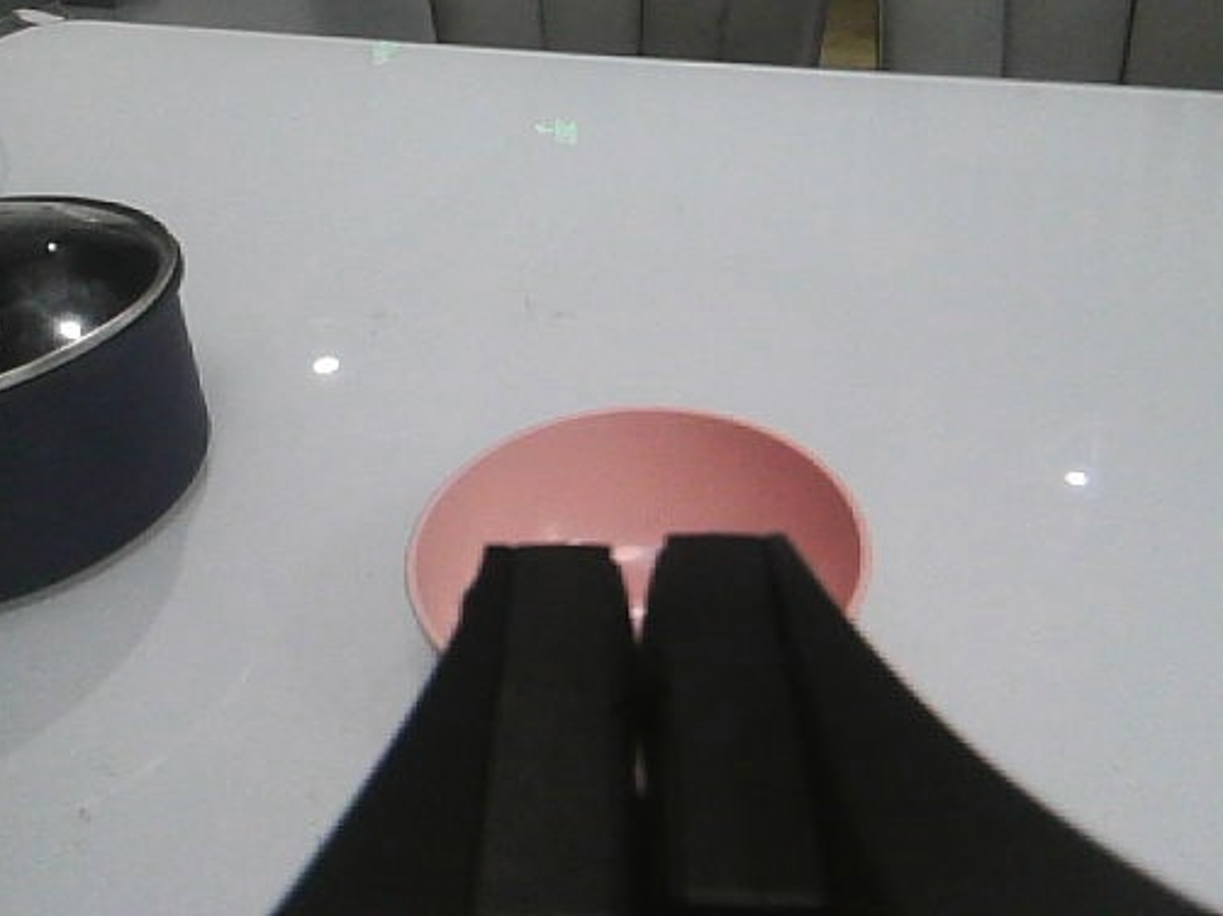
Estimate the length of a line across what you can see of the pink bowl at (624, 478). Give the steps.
Real size ≈ 13.1 cm
Edges: (413, 538), (850, 499)
Size in pixels = sqrt((850 - 413)^2 + (538 - 499)^2) = 439 px
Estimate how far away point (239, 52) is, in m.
1.002
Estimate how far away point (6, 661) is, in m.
0.399
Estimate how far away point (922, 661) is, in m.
0.381
